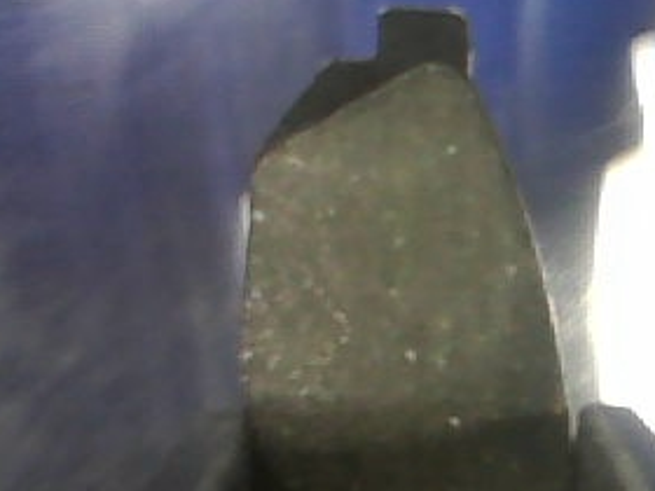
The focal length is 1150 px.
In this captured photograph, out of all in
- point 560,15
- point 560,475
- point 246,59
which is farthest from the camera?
point 560,15

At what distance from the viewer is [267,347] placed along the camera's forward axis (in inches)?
4.71

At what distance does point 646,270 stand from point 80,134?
0.715ft

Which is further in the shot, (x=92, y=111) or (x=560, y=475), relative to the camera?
(x=92, y=111)

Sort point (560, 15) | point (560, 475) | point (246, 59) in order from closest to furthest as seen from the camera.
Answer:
1. point (560, 475)
2. point (246, 59)
3. point (560, 15)

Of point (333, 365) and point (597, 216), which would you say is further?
point (597, 216)

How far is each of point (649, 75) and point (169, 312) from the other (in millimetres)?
249

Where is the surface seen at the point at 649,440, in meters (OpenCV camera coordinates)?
(0.030, 0.018, 0.107)

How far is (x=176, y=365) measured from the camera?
373mm

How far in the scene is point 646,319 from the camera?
0.41m

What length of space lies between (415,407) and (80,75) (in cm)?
36.7

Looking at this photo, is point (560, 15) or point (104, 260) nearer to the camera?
point (104, 260)

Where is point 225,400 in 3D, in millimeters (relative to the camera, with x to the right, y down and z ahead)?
(-31, 48, 365)

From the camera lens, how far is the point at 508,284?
0.381ft

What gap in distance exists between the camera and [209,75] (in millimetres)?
469

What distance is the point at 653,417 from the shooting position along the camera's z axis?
38.4 cm

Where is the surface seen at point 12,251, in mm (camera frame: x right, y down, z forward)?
(-105, 2, 396)

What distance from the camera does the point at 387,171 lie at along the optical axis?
11.8 cm

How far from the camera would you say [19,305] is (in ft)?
1.25

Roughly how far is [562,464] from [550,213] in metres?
0.33

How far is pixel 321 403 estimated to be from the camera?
0.388ft

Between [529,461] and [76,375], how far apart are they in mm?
270
